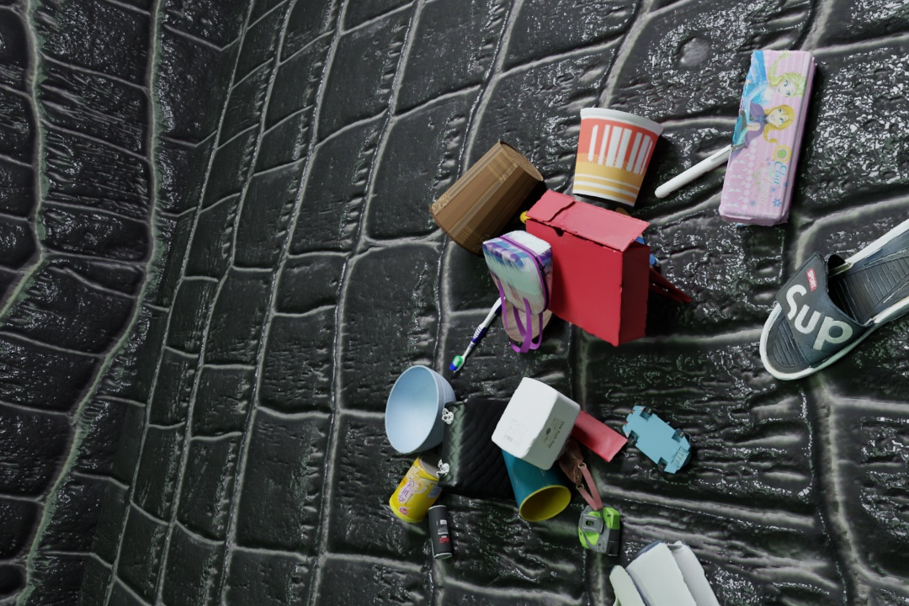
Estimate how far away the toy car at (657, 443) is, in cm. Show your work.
Edge pixels: (628, 414), (686, 462)
Physical span ≈ 9.8 cm
Span in pixels = √((686 − 628)² + (462 − 414)²) = 75 px
Focal length ≈ 770 px
Distance = focal length × physical span ÷ span in pixels = 770 × 9.8 ÷ 75 = 100.6 cm
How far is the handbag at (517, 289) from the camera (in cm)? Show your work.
Edge pixels: (506, 233), (538, 347)
Physical span ≈ 16.7 cm
Span in pixels = √((538 − 506)² + (347 − 233)²) = 118 px
Distance = focal length × physical span ÷ span in pixels = 770 × 16.7 ÷ 118 = 109.0 cm
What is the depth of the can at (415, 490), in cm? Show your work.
Edge pixels: (435, 465), (399, 519)
Physical span ≈ 10.9 cm
Span in pixels = √((435 − 399)² + (519 − 465)²) = 65 px
Distance = focal length × physical span ÷ span in pixels = 770 × 10.9 ÷ 65 = 129.1 cm
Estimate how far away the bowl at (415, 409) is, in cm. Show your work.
Edge pixels: (419, 365), (419, 452)
Physical span ≈ 15.1 cm
Span in pixels = 452 − 365 = 87 px
Distance = focal length × physical span ÷ span in pixels = 770 × 15.1 ÷ 87 = 133.6 cm
